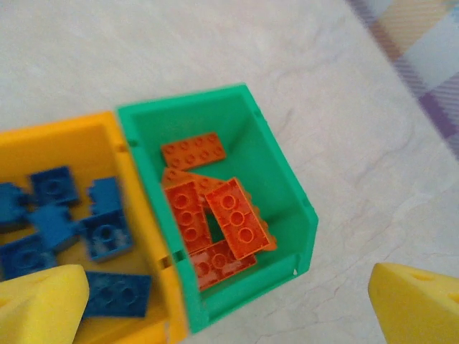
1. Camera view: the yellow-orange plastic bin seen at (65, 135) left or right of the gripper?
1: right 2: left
2
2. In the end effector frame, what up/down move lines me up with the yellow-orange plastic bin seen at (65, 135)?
0.007 m up.
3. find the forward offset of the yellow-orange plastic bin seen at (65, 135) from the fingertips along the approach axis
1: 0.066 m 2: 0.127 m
2
